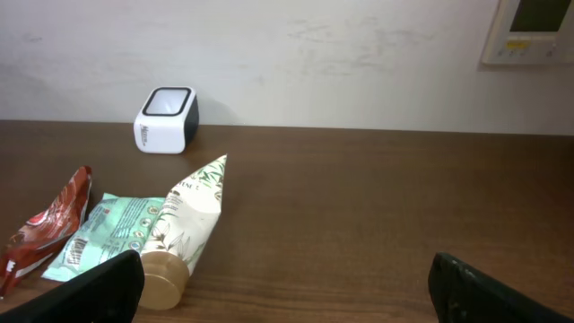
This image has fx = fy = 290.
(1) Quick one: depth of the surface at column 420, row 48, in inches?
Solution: 21 inches from the camera.
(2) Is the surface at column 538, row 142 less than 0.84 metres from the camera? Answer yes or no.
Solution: Yes
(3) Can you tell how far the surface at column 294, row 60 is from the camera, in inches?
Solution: Roughly 22 inches from the viewpoint.
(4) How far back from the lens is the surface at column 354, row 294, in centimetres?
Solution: Maybe 28 centimetres.
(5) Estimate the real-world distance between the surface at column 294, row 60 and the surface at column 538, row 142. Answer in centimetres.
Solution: The distance is about 52 centimetres.
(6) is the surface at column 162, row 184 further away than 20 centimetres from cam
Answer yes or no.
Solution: Yes
